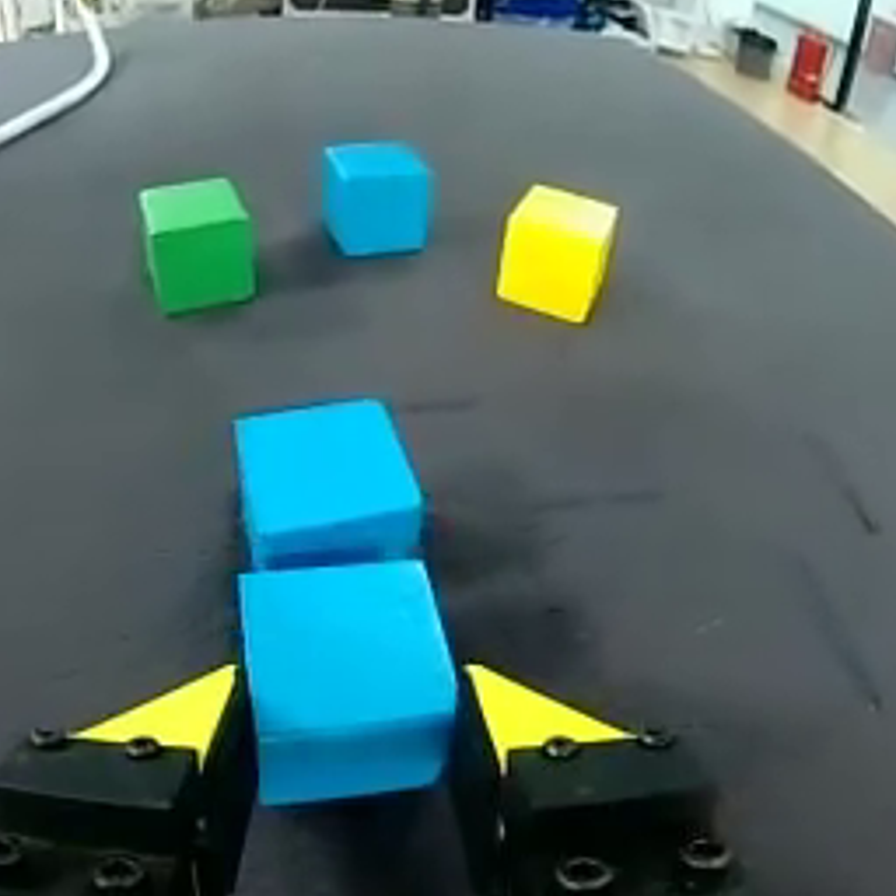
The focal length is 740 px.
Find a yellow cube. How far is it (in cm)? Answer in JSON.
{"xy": [554, 232], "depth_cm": 21.7}
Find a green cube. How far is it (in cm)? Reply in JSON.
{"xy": [197, 225], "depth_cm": 20.6}
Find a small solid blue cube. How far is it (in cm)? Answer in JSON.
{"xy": [376, 180], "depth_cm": 23.6}
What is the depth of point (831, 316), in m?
0.249
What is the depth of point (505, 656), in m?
0.139
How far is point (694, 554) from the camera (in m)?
0.160
